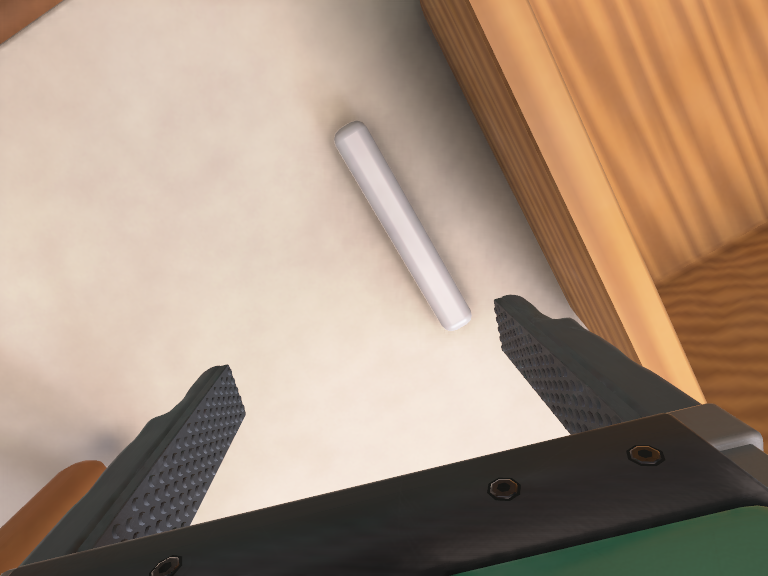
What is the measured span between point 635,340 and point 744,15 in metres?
0.348

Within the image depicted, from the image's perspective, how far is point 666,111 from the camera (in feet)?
1.229

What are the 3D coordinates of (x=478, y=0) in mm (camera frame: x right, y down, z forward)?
(34, -104, 159)

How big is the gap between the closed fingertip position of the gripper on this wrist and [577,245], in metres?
0.147

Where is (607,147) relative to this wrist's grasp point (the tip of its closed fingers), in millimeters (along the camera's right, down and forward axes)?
(199, -150, 197)

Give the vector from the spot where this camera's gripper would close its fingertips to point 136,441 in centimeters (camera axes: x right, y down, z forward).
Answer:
(-6.7, 1.7, -5.2)

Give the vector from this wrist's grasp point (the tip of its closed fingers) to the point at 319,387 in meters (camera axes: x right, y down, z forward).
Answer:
(-0.056, 0.068, 0.248)

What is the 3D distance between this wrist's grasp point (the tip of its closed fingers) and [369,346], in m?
0.241

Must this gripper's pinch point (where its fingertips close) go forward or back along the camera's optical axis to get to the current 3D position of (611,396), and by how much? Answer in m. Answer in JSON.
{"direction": "back", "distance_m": 0.086}

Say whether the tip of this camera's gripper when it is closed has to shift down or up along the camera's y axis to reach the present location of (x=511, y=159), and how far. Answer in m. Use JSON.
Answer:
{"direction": "up", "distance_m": 0.120}

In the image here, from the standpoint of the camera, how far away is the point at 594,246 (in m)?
0.183

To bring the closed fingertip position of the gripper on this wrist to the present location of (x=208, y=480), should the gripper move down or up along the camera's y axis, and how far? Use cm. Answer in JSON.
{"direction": "down", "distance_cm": 3.3}

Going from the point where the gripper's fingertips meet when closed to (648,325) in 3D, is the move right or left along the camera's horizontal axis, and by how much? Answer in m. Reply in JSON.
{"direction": "right", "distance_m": 0.122}

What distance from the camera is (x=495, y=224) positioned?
1.312 feet

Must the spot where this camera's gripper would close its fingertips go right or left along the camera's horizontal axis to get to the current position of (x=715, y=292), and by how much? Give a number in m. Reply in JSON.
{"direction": "right", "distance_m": 0.282}

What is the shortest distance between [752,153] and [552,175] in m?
0.339

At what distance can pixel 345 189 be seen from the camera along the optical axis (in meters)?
0.387

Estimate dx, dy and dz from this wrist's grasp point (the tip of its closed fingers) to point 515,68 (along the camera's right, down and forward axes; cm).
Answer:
(5.6, -11.1, -1.8)

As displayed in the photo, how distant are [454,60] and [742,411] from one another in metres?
0.303

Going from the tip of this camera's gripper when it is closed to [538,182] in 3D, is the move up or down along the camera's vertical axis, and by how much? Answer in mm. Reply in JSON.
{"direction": "up", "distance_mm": 92}
